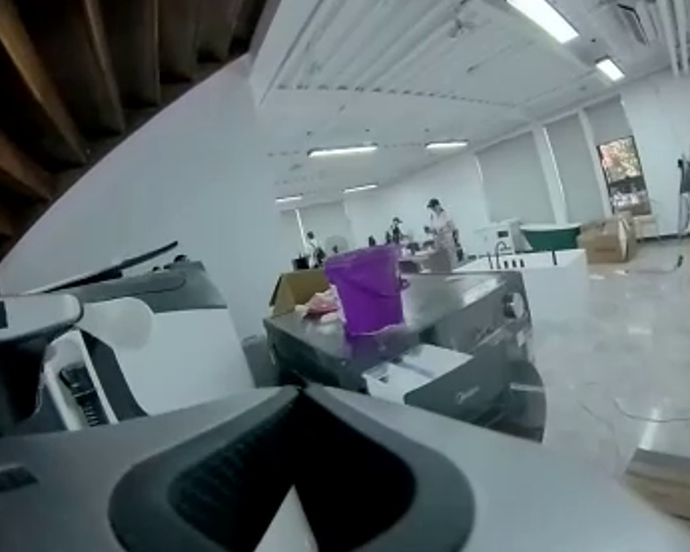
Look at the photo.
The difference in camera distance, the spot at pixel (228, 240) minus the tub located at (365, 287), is 1.19 m.
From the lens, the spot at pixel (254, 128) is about 1.87 m away.
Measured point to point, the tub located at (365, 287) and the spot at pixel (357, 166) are 4.50 m apart.
